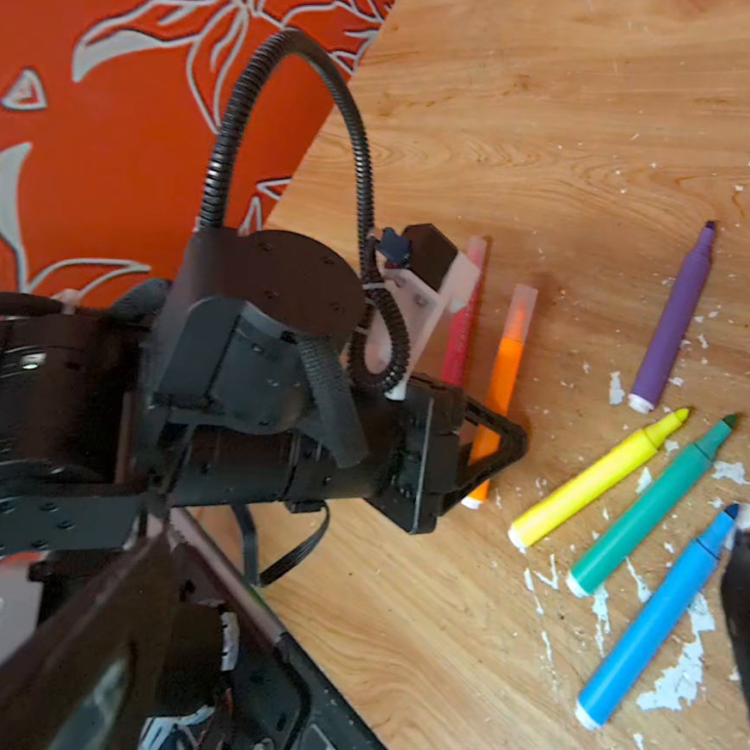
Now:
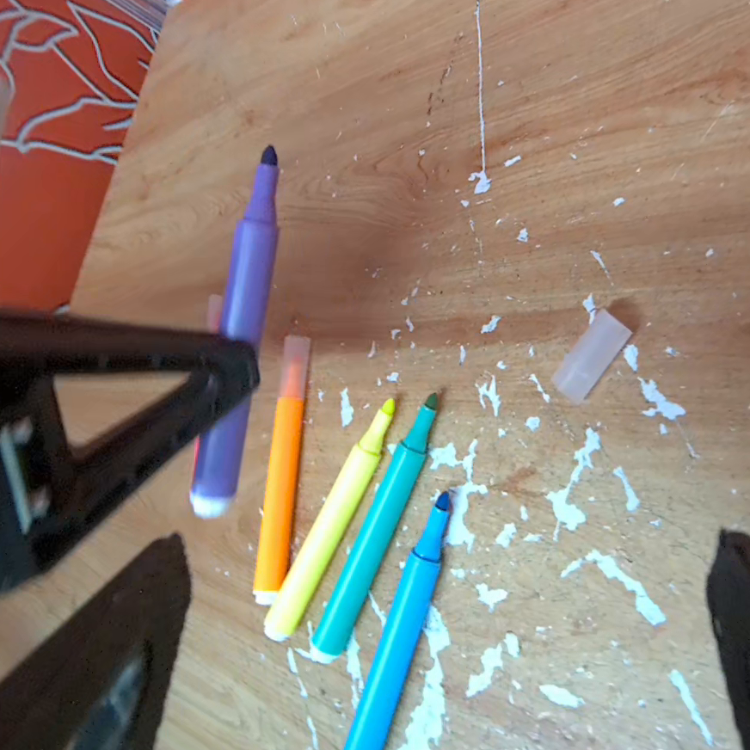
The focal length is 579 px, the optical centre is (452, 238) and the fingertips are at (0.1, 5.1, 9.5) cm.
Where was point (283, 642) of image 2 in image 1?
[519, 560]
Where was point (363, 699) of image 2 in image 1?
[617, 644]
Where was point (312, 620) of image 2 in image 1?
[556, 555]
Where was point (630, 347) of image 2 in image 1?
out of view
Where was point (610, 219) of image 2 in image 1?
out of view
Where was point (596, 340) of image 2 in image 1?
out of view
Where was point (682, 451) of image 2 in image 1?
out of view
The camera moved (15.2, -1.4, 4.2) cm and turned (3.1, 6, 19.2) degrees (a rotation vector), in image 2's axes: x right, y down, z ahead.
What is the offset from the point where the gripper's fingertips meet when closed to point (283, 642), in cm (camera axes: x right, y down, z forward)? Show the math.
In image 1: (519, 560)
Lens distortion: small
With the camera's turn undone = (519, 560) rotated by (-3.1, -6, -19.2) degrees = (569, 565)
Shift in x = 569 - 283 = 286 px
Pixels from centre = 569 - 452 = 117 px
Depth = (focal length × move right - pixels from centre × move ahead) / shift = (579 × 15.2 - 117 × 4.2) / 286 = (8800.8 - 491.4) / 286 = 8309.4 / 286 = 29.1 cm
Right of the camera ≈ -8.5 cm
Down from the camera ≈ 19.0 cm
Offset = (right, down, depth) - fingertips = (-8.5, 19.0, 29.1) - (0.1, 5.1, 9.5) = (-8.6, 13.9, 19.6) cm
Is that point where the fingertips would close? no
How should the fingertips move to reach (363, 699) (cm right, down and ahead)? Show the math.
In image 1: (617, 644)
Lens distortion: small
With the camera's turn undone = (617, 644) rotated by (-3.1, -6, -19.2) degrees = (687, 608)
Shift in x = 687 - 363 = 324 px
Pixels from centre = 687 - 452 = 235 px
Depth = (focal length × move right - pixels from centre × move ahead) / shift = (579 × 15.2 - 235 × 4.2) / 324 = (8800.8 - 987) / 324 = 7813.8 / 324 = 24.1 cm
Right of the camera ≈ -3.7 cm
Down from the camera ≈ 18.0 cm
Offset = (right, down, depth) - fingertips = (-3.7, 18.0, 24.1) - (0.1, 5.1, 9.5) = (-3.8, 12.9, 14.6) cm
Is that point where the fingertips would close? no
